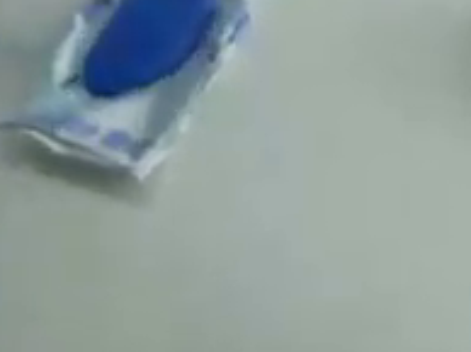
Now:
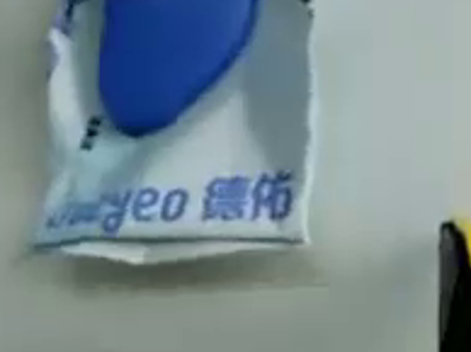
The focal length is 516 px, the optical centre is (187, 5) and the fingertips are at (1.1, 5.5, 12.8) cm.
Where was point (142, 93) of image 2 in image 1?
[105, 71]
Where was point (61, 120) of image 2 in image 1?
[57, 66]
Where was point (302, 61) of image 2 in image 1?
[190, 92]
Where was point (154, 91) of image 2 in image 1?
[112, 72]
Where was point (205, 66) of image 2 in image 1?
[145, 73]
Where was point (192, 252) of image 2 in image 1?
[86, 157]
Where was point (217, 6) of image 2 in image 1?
[168, 42]
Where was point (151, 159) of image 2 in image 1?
[92, 107]
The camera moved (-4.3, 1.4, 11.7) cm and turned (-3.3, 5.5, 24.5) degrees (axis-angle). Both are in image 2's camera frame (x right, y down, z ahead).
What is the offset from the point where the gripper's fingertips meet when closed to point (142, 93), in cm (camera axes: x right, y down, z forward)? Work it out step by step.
In image 1: (105, 71)
Lens distortion: small
Corrected for the turn = (105, 71) rotated by (3.3, -5.5, -24.5) degrees = (85, 81)
Parallax in x = 85 - 142 = -57 px
Pixels from centre = 85 - 187 = -102 px
Depth = (focal length * move right - pixels from centre * move ahead) / parallax = (516 * (-4.3) - (-102) * 11.7) / (-57) = (-2218.8 - (-1193.4)) / (-57) = -1025.4 / (-57) = 18.0 cm
Right of the camera = (x - centre x) * depth / focal length = (142 - 187) * 18.0 / 516 = -1.6 cm
Down from the camera = (y - centre y) * depth / focal length = (93 - 5) * 18.0 / 516 = 3.1 cm
From the fingertips = (right, down, depth) - fingertips = (-1.6, 3.1, 18.0) - (1.1, 5.5, 12.8) = (-2.7, -2.4, 5.2) cm
Would closing now pinch that exact spot? no
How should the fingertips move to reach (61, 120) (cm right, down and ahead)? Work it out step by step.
In image 1: (57, 66)
Lens distortion: small
Corrected for the turn = (57, 66) rotated by (3.3, -5.5, -24.5) degrees = (38, 98)
Parallax in x = 38 - 61 = -23 px
Pixels from centre = 38 - 187 = -149 px
Depth = (focal length * move right - pixels from centre * move ahead) / parallax = (516 * (-4.3) - (-149) * 11.7) / (-23) = (-2218.8 - (-1743.3)) / (-23) = -475.5 / (-23) = 20.7 cm
Right of the camera: about -5.2 cm
Down from the camera: about 4.9 cm
From the fingertips = (right, down, depth) - fingertips = (-5.2, 4.9, 20.7) - (1.1, 5.5, 12.8) = (-6.3, -0.6, 7.9) cm
Would closing now pinch that exact spot? no
